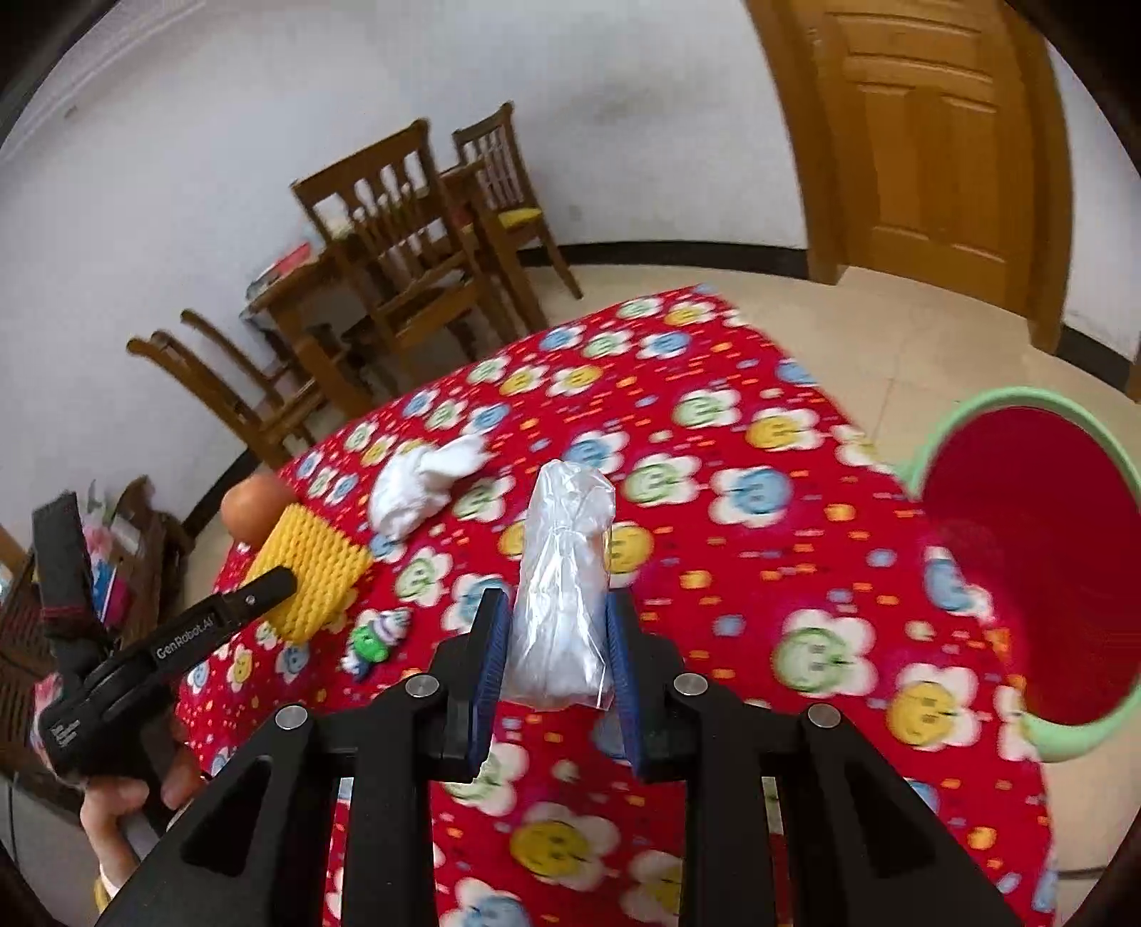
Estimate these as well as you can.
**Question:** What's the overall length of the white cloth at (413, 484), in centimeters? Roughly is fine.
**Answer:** I'd guess 9 cm.

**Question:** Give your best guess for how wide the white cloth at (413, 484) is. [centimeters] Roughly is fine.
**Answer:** About 4 cm, judging by the image.

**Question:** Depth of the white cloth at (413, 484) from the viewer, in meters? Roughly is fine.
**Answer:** Approximately 0.25 m.

